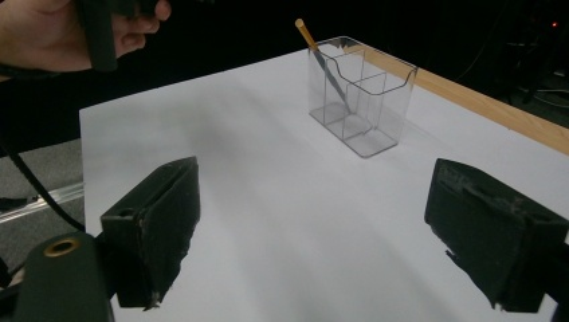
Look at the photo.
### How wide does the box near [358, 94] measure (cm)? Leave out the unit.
13.5

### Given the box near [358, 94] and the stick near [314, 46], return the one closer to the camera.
box

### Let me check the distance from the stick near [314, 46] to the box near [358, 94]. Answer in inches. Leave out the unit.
4.0

